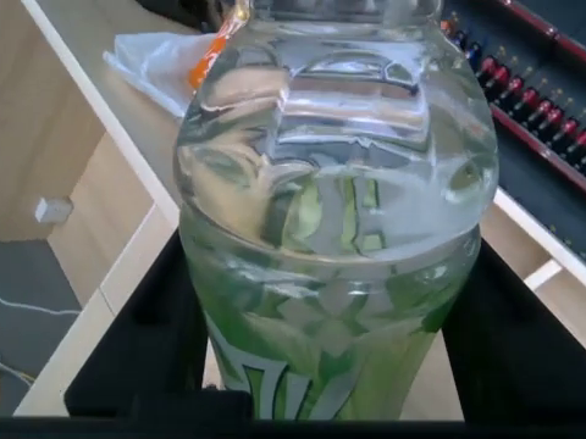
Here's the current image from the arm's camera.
Question: Quick one: depth of the surface at (553, 268)?
(A) 0.61 m (B) 0.14 m (C) 0.29 m (D) 1.27 m
Answer: A

Question: Quick one: depth of the surface at (170, 42)?
(A) 0.53 m (B) 0.35 m
Answer: A

Question: Quick one: depth of the surface at (5, 262)?
(A) 1.34 m (B) 2.12 m
Answer: A

Question: Quick one: depth of the surface at (117, 184)?
(A) 2.19 m (B) 0.75 m (C) 1.28 m
Answer: C

Question: Quick one: depth of the surface at (547, 126)?
(A) 1.86 m (B) 0.89 m (C) 8.11 m (D) 3.89 m
Answer: A

Question: Quick one: depth of the surface at (38, 337)?
(A) 1.22 m (B) 2.47 m
Answer: A

Question: For this image, determine the depth of the surface at (20, 107).
(A) 0.66 m (B) 1.07 m (C) 1.75 m (D) 0.40 m
Answer: B

